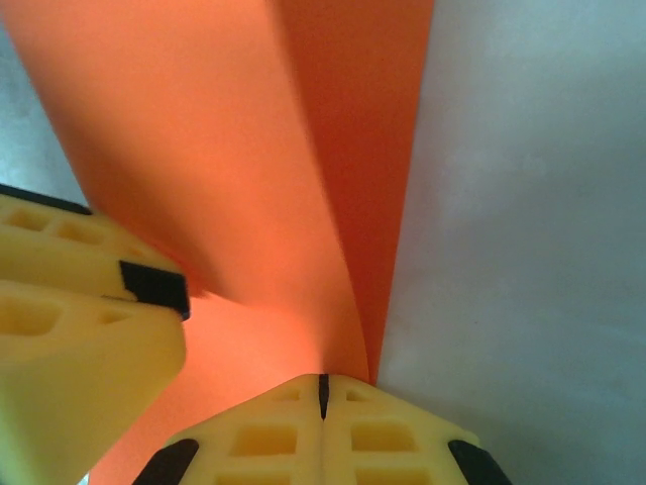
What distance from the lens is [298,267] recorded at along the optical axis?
91 millimetres

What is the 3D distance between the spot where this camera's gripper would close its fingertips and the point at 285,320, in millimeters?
20

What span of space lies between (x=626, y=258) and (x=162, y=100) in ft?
0.34

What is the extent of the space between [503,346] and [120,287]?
88 millimetres

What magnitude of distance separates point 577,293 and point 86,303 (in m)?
0.09

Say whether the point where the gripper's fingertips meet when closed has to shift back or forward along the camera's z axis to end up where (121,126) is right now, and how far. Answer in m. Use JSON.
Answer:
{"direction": "forward", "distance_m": 0.018}

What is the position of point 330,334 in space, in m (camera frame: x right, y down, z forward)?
(0.002, 0.020, 0.091)

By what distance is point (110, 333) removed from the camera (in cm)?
7.4

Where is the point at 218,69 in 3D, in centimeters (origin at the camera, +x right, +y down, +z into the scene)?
(-2.4, -4.0, 8.9)

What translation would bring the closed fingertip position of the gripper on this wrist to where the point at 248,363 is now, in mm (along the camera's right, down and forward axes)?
(-21, -3, 17)

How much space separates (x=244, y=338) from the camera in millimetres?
108

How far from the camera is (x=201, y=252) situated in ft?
0.35

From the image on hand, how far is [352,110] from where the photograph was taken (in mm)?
76

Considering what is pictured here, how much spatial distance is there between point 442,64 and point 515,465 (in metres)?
0.07

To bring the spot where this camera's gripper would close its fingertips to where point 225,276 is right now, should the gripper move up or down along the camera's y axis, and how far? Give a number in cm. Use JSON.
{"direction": "up", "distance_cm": 2.8}

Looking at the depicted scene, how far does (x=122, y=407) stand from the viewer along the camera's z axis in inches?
3.12

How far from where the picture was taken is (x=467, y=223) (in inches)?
2.72

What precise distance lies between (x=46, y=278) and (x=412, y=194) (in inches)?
3.41

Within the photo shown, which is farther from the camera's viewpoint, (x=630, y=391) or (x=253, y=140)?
(x=253, y=140)

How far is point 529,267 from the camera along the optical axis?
6.5 cm

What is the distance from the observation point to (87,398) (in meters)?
0.07

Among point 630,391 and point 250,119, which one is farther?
point 250,119

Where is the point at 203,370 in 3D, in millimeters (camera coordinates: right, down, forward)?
(-37, 38, 122)

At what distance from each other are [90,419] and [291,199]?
0.06m
